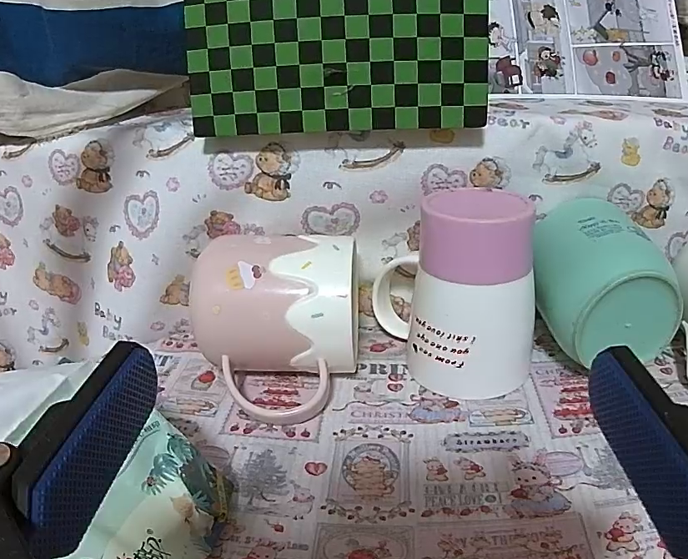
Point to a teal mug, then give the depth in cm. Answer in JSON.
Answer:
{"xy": [605, 289], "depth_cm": 25.1}

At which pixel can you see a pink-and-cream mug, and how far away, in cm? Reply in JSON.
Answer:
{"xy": [280, 309], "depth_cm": 27.4}

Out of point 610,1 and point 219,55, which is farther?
point 610,1

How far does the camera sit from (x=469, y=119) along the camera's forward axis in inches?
11.01

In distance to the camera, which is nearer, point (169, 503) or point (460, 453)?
point (169, 503)

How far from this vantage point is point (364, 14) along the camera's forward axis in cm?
25.2

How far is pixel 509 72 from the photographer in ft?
1.22

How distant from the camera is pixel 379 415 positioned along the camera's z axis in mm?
280

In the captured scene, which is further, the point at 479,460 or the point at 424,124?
the point at 424,124

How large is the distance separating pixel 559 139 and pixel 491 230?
0.10 m

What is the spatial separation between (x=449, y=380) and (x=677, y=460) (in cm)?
22.0

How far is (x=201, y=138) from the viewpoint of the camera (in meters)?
0.31

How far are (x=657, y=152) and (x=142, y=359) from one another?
0.34 meters

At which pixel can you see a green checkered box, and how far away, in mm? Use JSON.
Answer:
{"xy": [338, 17], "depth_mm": 253}

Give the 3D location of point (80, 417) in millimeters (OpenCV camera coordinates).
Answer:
(-48, 27, 84)

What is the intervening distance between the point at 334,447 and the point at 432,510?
0.06 meters

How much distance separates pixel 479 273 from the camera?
10.22 inches

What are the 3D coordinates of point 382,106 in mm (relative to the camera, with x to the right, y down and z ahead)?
(21, -97, 277)

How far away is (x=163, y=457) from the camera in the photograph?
0.629 feet

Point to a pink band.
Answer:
(477, 242)

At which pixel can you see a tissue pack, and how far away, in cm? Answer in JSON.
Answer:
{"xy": [138, 535], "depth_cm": 16.5}

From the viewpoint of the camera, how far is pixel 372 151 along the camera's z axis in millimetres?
304
